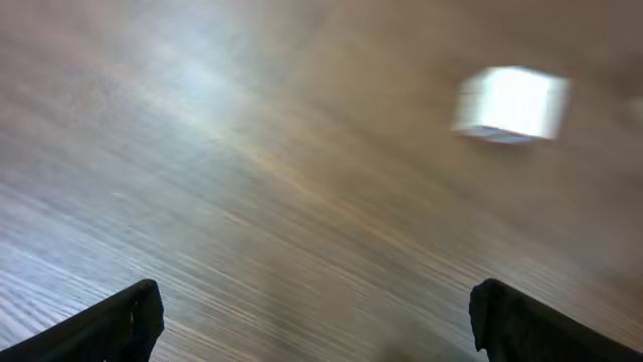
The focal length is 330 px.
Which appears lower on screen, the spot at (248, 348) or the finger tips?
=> The spot at (248, 348).
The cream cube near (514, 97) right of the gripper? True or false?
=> True.
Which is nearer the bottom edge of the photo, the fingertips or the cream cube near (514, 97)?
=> The fingertips.
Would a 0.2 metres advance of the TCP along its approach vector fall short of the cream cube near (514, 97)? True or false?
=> False.
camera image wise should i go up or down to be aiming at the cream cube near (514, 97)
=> Up.
